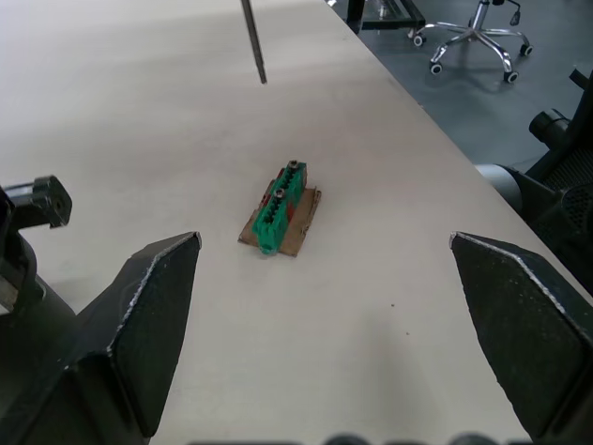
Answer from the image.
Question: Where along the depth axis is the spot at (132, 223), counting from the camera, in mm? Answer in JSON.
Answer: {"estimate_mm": 174}

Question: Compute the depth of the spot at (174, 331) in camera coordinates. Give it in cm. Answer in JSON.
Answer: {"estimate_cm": 8.0}

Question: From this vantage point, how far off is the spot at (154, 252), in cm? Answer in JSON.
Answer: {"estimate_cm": 7.8}

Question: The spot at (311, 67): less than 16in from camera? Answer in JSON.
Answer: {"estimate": true}

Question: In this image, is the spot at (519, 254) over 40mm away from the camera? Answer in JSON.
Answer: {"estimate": true}

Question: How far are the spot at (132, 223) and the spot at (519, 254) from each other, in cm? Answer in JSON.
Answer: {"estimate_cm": 15.7}

